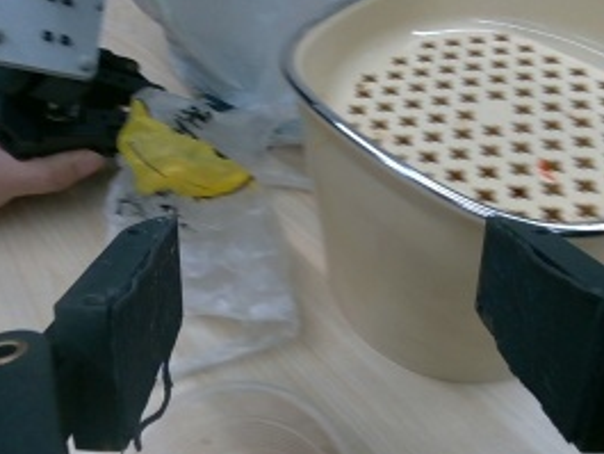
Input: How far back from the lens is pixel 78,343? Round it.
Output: 7 cm.
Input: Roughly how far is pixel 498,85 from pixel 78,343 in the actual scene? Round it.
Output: 19 cm.
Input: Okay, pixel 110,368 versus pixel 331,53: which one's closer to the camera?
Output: Pixel 110,368.
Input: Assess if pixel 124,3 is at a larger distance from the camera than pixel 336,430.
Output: Yes.
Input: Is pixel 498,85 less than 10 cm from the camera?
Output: No.
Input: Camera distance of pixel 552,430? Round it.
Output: 22 cm.
